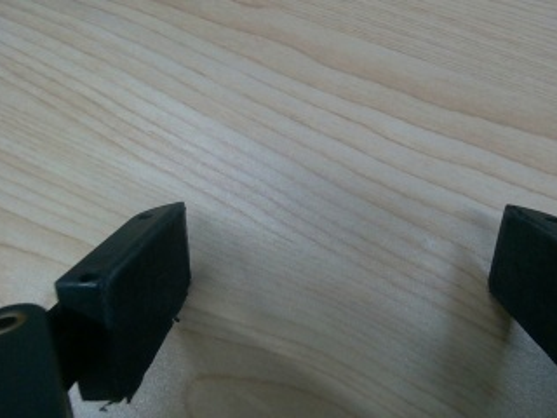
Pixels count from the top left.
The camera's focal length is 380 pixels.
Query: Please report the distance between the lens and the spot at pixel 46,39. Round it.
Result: 15 centimetres
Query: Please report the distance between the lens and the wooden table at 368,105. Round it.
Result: 13 centimetres
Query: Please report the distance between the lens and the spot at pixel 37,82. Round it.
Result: 14 centimetres
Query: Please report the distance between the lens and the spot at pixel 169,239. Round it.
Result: 8 centimetres
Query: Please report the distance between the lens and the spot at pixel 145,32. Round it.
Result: 15 centimetres
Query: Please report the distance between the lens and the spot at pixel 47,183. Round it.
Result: 12 centimetres
